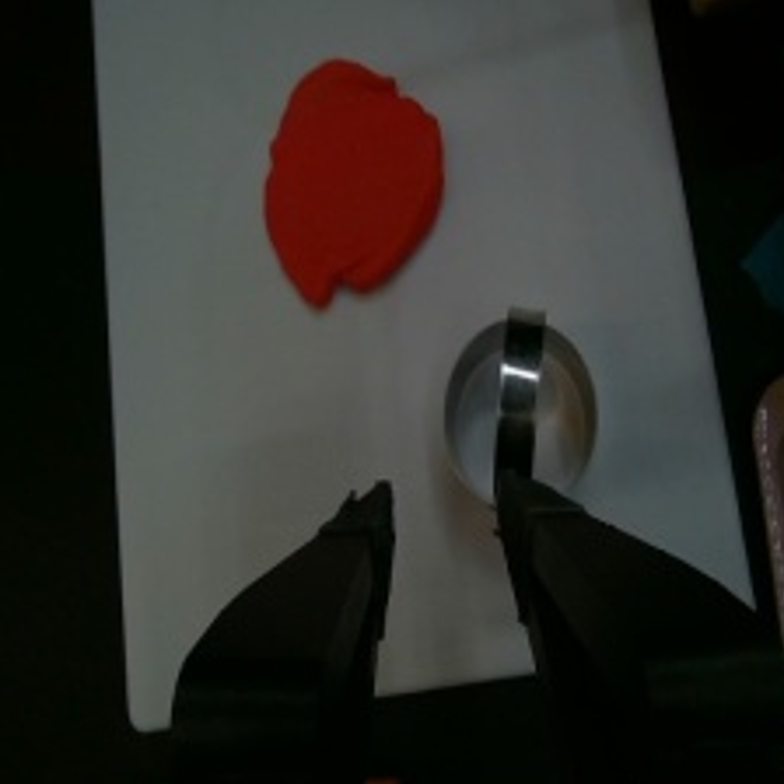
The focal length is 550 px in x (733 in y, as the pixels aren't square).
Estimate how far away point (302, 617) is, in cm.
8.2
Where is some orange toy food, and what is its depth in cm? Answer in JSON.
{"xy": [355, 180], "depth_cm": 23.8}
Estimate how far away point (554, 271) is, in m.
0.221
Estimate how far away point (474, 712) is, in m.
0.217
